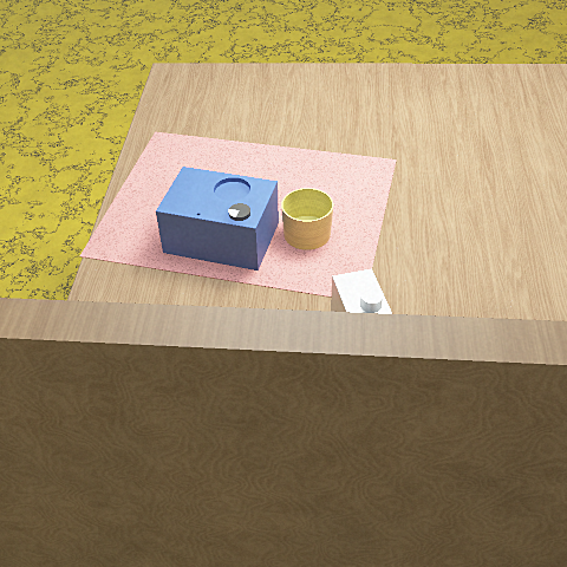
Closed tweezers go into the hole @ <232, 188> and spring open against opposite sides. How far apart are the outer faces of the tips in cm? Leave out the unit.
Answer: 5.2
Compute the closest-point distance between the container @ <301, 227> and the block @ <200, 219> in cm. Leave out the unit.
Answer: 1.0
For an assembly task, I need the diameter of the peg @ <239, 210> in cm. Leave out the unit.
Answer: 2.9
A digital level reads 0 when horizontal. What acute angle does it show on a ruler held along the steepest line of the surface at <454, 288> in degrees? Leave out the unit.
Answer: 0
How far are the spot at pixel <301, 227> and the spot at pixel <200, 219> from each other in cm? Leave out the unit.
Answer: 14.2
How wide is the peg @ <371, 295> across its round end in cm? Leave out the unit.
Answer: 2.5
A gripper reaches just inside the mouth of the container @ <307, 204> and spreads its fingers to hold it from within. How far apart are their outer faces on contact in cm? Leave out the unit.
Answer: 6.9
